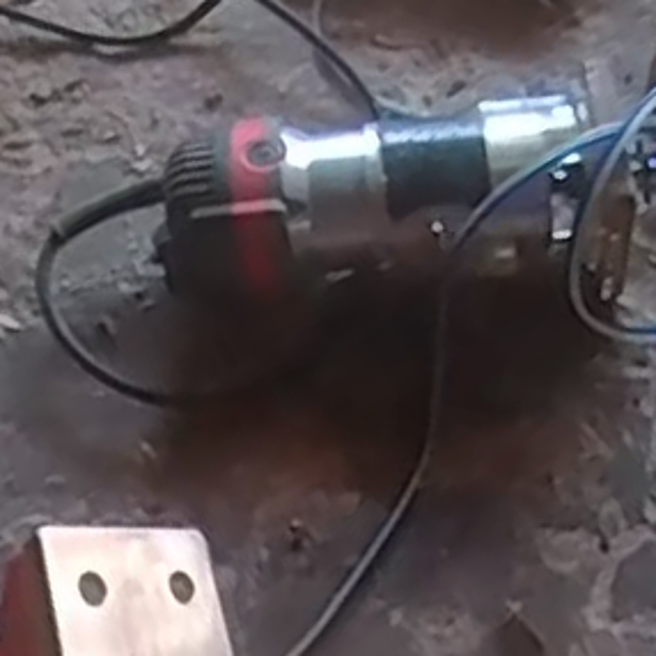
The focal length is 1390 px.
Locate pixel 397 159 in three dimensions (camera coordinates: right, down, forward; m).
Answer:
(0.031, -0.074, 0.602)

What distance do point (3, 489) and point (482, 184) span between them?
24.9 centimetres

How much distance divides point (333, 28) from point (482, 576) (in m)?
0.305

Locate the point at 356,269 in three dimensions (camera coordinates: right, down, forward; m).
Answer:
(0.013, -0.027, 0.640)

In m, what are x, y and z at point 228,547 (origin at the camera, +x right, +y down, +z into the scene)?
(-0.042, 0.093, 0.611)

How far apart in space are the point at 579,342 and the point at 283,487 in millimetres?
150

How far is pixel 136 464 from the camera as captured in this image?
2.056 feet

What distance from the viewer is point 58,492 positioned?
2.049ft

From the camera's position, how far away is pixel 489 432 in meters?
0.625

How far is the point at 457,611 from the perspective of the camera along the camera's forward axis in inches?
23.23

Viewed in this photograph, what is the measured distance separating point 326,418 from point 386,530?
60 mm

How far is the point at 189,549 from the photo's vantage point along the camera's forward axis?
51.1 centimetres

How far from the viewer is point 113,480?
2.044 ft

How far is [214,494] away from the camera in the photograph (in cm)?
62.5

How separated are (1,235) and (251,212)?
15.3 centimetres

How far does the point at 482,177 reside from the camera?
23.64 inches

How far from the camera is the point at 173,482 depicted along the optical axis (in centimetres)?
62.6
